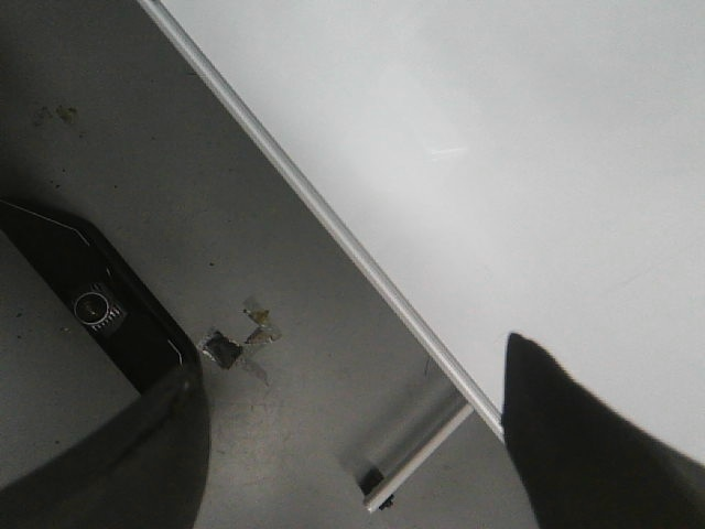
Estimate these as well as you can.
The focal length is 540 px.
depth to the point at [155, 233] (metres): 1.042
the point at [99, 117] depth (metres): 1.045
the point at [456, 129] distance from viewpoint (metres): 0.323
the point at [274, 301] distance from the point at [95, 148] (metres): 0.447
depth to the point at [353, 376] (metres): 1.091
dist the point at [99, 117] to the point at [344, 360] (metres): 0.668
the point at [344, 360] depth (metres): 1.089
